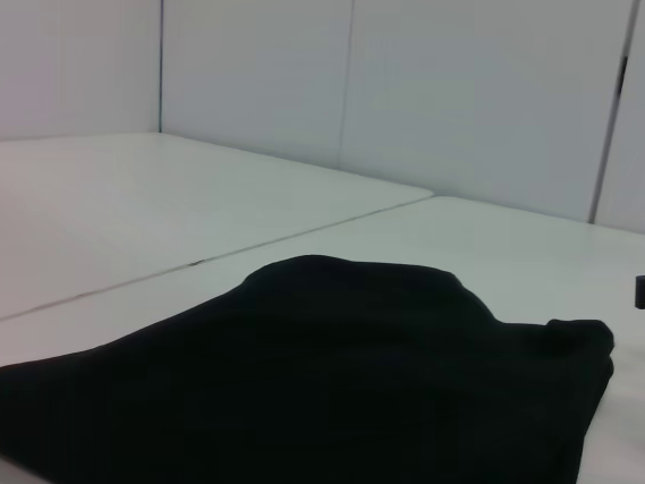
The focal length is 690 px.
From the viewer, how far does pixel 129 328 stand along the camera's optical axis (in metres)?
0.43

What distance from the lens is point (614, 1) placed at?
0.76 meters

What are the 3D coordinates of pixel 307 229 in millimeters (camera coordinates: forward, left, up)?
(689, 15, 13)

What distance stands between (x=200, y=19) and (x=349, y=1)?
27.2 centimetres

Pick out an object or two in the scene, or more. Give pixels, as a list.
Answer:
- shirt (305,397)

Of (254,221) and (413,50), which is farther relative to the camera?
(413,50)

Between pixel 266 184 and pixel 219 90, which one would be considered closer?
pixel 266 184

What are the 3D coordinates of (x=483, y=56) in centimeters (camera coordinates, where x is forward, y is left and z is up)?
(84.8, -19.6, 22.7)

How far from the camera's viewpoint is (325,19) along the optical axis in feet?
3.15

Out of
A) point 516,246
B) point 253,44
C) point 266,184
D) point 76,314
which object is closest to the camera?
point 76,314

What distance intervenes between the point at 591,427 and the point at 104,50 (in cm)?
93.0

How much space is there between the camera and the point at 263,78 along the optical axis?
40.84 inches

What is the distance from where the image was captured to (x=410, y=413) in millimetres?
348

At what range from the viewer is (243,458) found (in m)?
0.30

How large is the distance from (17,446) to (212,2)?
2.898ft

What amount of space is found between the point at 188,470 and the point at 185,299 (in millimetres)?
205

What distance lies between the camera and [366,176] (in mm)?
971

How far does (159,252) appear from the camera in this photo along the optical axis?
22.83 inches
